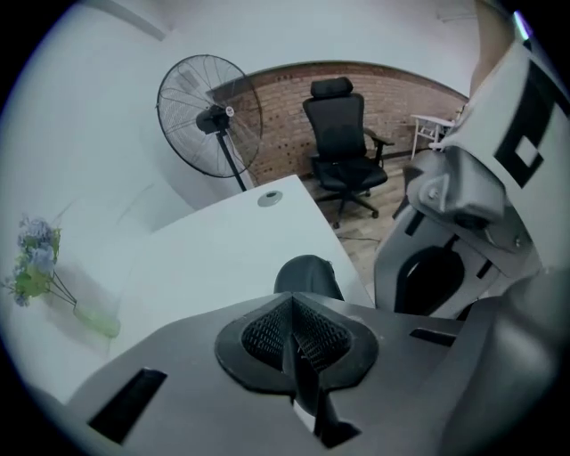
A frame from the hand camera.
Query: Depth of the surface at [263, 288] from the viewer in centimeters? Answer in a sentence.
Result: The surface at [263, 288] is at a depth of 18.0 cm.
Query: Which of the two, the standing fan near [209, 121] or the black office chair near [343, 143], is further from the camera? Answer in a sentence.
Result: Between the standing fan near [209, 121] and the black office chair near [343, 143], the greater distance from the camera belongs to the black office chair.
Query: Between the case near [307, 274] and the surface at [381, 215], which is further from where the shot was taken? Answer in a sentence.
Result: For the surface at [381, 215] versus the case near [307, 274], the deeper object is the surface at [381, 215].
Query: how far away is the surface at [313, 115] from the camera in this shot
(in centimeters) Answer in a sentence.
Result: Measured from the camera, the surface at [313, 115] is 91.3 cm away.
